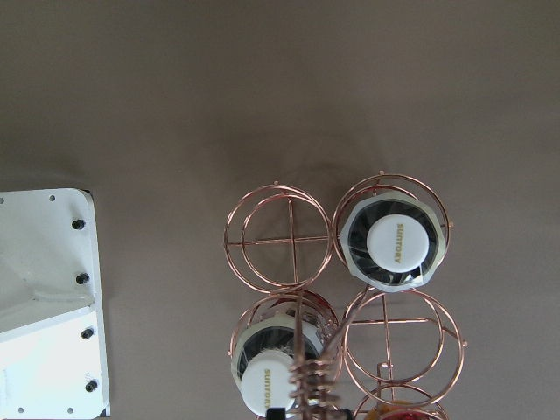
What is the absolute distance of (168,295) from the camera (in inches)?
17.87

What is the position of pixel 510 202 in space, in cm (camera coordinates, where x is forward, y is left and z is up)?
(41.8, -23.7, 1.0)

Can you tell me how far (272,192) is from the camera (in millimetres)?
437

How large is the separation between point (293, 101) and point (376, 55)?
0.318 ft

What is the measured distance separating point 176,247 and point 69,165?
15.0cm

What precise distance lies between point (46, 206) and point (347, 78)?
35.5 cm

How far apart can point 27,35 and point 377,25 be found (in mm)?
381

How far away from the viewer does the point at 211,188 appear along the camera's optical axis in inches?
17.41

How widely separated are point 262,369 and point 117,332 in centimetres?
27.4

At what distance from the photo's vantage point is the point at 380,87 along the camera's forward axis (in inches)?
16.58

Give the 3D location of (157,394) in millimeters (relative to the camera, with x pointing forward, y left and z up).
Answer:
(462, 140, -207)

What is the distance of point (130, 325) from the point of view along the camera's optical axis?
1.507ft

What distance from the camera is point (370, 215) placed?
9.78 inches

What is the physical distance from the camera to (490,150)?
0.416 m

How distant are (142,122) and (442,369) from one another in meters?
0.419

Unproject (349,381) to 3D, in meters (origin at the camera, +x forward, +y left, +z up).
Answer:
(0.446, -0.076, -0.186)

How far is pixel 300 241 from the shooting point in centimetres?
43.8

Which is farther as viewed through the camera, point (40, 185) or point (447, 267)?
point (40, 185)

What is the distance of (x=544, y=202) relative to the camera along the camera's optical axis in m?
0.415

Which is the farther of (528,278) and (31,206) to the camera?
(31,206)
